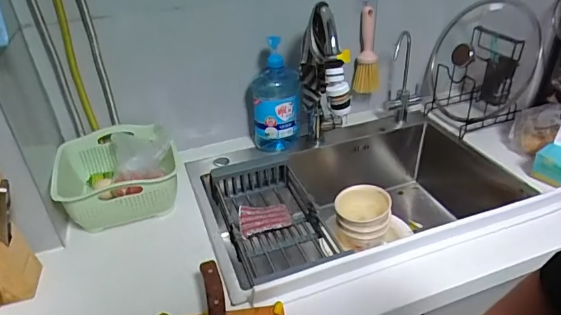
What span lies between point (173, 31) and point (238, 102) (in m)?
0.227

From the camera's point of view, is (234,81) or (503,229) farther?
(234,81)

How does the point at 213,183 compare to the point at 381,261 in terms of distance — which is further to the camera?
the point at 213,183

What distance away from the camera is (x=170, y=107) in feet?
3.742

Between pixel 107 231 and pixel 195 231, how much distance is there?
0.166 meters

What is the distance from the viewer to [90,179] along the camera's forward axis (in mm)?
900

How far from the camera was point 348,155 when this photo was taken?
1099 millimetres

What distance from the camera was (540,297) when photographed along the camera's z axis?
361 mm

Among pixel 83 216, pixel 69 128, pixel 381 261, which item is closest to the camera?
pixel 381 261

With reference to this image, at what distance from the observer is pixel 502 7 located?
107.2 cm

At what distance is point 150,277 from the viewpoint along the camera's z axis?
0.817 metres

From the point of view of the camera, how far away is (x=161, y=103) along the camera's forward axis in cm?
112.7

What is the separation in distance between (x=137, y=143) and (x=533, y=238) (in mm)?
808

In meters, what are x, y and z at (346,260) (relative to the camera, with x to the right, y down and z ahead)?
(0.107, 0.168, 0.683)

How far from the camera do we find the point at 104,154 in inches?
36.40

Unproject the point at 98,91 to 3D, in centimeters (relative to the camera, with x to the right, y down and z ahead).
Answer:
(-38.5, -13.9, 89.0)

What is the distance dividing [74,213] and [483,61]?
96.8 cm

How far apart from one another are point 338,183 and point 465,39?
483 mm

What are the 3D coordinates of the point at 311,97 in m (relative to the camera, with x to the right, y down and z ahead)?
(0.070, -0.134, 0.943)

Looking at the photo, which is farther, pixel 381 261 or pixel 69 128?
pixel 69 128

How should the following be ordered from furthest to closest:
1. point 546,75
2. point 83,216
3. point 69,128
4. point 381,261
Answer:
point 546,75 > point 69,128 > point 83,216 > point 381,261

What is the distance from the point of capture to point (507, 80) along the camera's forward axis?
103.1cm

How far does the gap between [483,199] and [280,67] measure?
649 mm
